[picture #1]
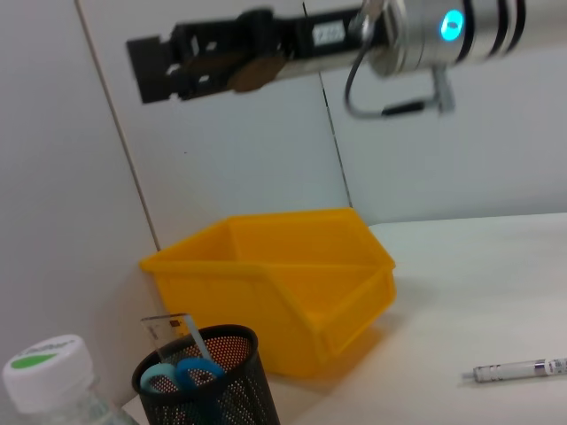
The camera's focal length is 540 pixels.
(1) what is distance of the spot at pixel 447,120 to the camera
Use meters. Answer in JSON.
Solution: {"estimate_m": 0.782}
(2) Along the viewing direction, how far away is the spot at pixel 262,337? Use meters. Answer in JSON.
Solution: {"estimate_m": 0.494}
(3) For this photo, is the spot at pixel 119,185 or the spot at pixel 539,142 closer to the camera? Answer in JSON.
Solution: {"estimate": "spot at pixel 119,185"}
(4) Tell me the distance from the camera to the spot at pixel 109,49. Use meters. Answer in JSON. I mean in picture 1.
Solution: {"estimate_m": 0.560}
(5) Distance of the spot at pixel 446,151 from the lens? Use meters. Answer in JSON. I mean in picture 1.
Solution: {"estimate_m": 0.799}
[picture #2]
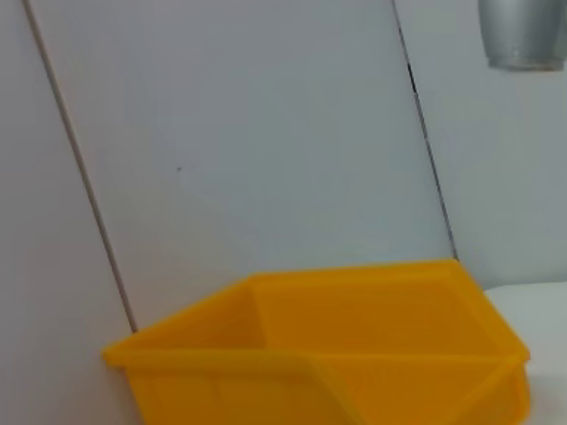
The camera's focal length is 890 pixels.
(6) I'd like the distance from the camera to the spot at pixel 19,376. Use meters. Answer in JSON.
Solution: {"estimate_m": 0.530}
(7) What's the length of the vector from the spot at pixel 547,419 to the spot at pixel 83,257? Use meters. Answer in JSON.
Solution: {"estimate_m": 0.315}
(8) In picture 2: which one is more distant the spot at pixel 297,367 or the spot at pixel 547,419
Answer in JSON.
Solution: {"estimate": "spot at pixel 547,419"}
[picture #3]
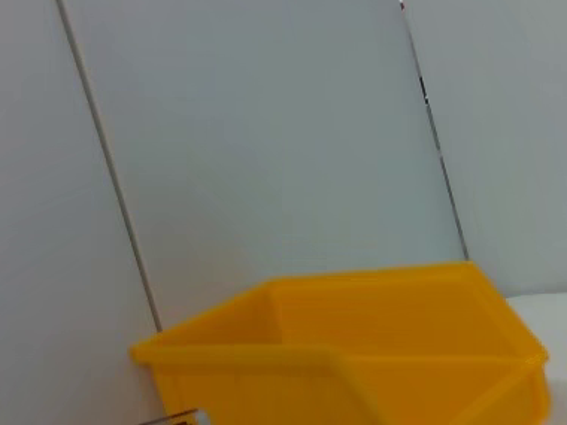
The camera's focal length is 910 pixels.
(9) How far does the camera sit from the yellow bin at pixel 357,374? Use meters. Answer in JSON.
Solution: {"estimate_m": 0.474}
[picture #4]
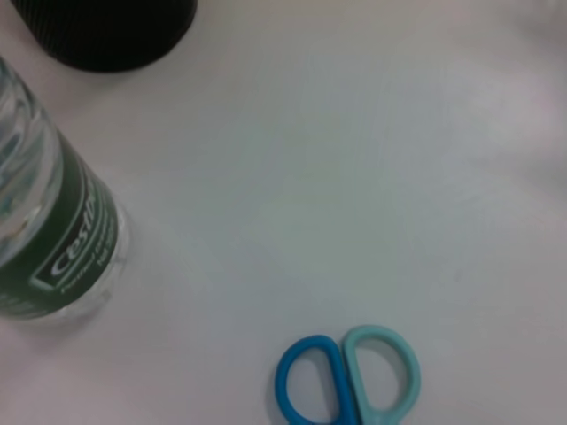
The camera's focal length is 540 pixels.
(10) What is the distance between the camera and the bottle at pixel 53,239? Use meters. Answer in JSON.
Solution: {"estimate_m": 0.148}
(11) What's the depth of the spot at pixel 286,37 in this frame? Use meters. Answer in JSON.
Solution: {"estimate_m": 0.254}
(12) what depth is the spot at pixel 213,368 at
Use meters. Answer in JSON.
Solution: {"estimate_m": 0.206}
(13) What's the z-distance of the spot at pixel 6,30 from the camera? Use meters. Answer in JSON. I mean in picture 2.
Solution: {"estimate_m": 0.550}
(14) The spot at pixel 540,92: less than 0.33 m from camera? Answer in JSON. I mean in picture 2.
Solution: {"estimate": false}
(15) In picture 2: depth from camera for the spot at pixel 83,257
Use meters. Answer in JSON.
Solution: {"estimate_m": 0.571}
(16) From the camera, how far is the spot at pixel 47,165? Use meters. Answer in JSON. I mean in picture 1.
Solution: {"estimate_m": 0.501}
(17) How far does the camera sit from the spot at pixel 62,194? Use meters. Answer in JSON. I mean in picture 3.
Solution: {"estimate_m": 0.576}
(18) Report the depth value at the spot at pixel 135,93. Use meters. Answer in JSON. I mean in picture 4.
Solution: {"estimate_m": 0.244}
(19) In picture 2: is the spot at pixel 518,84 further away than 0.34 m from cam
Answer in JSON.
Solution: {"estimate": true}
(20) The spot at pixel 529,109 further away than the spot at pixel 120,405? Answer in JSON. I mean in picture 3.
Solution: {"estimate": true}
